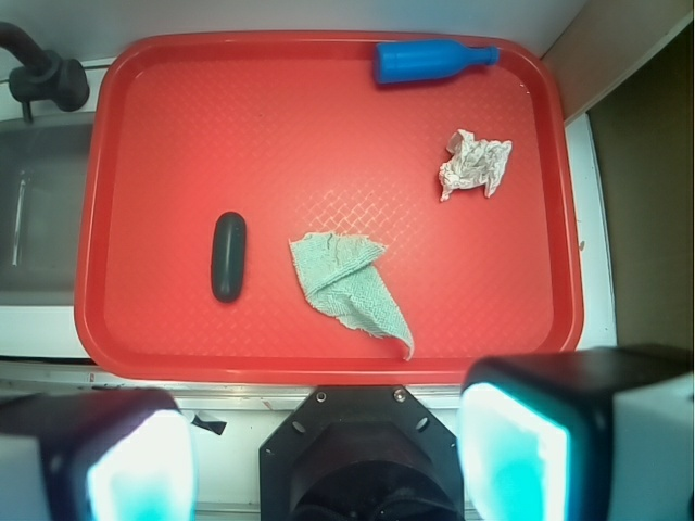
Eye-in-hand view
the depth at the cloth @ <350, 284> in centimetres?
28.3

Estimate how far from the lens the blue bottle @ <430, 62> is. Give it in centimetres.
30.1

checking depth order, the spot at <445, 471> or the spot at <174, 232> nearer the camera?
spot at <445, 471>

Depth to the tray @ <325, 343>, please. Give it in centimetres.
29.3

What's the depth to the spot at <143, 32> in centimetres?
31.0

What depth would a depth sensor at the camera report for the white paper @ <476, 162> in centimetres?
28.5

